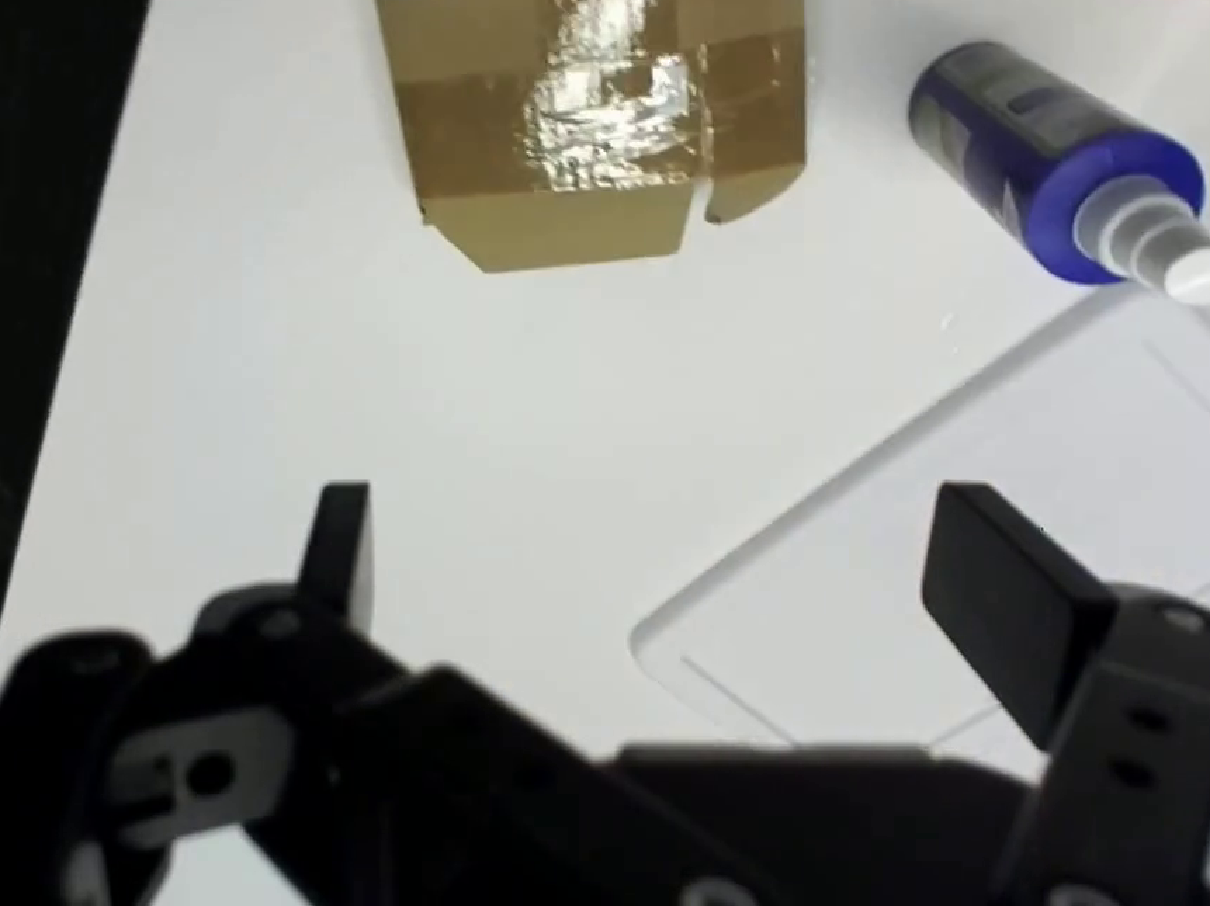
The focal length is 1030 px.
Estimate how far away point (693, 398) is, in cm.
52.0
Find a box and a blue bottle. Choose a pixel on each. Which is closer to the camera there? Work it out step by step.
Box: at (590, 11), depth ~ 37.8 cm
Blue bottle: at (1078, 177), depth ~ 31.2 cm
Compare the depths: 31.2 < 37.8
Closer: blue bottle
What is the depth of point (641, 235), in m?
0.427
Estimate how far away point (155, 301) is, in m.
0.520
